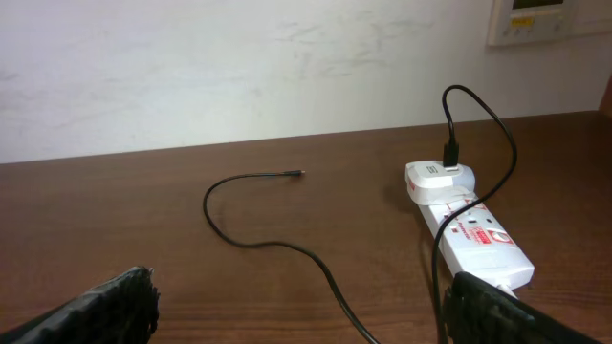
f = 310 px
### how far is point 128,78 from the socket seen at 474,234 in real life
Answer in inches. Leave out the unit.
23.9

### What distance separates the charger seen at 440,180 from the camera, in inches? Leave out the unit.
13.5

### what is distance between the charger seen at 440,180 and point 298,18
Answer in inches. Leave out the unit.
14.2

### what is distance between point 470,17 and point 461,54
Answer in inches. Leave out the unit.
2.4

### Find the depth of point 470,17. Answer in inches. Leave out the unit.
20.6

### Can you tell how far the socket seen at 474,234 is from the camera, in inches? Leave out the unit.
12.0

